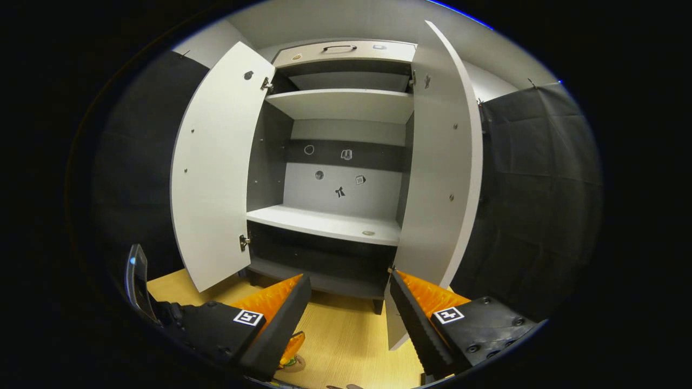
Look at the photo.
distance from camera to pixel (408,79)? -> around 8.8 in
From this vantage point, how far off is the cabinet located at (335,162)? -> around 13.1 in
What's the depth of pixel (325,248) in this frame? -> around 14.3 in
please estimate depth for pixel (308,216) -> around 11.6 in
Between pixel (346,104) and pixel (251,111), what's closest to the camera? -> pixel (251,111)
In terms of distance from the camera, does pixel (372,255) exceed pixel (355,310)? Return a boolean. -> true
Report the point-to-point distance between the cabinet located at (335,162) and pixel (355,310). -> around 12.9 in
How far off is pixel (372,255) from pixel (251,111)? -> around 15.0 in
